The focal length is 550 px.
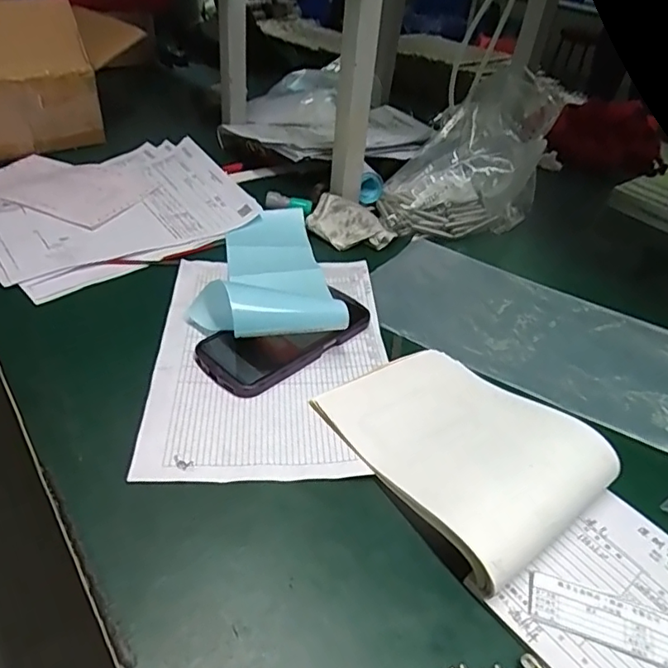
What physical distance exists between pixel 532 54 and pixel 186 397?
0.72 m

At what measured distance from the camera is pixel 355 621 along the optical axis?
328 millimetres

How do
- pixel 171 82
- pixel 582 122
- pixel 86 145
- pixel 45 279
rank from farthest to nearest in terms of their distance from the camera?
pixel 171 82
pixel 582 122
pixel 86 145
pixel 45 279

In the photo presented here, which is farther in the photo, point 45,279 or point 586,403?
point 45,279

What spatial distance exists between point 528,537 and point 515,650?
65mm

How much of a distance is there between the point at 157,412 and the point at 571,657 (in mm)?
331

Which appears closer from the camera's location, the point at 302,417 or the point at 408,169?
the point at 302,417

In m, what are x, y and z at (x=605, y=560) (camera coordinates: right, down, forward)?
(0.184, 0.153, 0.370)

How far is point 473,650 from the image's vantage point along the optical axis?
31.9 centimetres

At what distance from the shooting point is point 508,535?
34.7 cm

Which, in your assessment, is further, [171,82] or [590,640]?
[171,82]

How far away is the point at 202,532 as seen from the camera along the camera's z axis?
0.36 metres

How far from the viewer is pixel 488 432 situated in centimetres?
42.4

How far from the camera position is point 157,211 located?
0.70 metres

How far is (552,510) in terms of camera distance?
36.4 centimetres

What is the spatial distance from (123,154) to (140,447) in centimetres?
56.3

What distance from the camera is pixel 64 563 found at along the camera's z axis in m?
2.00

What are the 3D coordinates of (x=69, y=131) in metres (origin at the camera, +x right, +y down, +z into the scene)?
(-0.418, -0.320, 0.865)

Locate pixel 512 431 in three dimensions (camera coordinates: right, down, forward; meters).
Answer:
(0.138, 0.075, 0.422)

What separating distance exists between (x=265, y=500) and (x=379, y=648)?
0.393ft

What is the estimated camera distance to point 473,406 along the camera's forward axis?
0.45 metres

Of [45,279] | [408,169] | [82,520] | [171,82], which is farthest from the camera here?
[171,82]

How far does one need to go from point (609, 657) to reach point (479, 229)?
1.775ft
